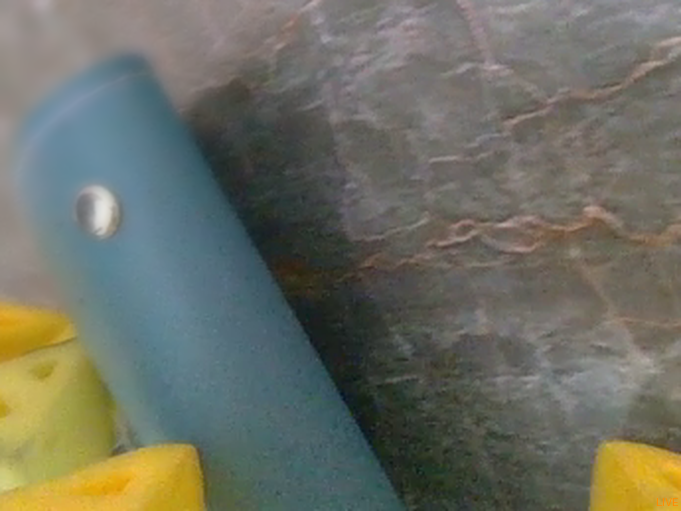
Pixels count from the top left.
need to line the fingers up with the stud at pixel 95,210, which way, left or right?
left
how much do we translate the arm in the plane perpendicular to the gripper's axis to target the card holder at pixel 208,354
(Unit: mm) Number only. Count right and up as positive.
-22, 15
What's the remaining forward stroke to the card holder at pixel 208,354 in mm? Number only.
5
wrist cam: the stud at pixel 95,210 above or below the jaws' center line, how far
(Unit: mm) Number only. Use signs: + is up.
30
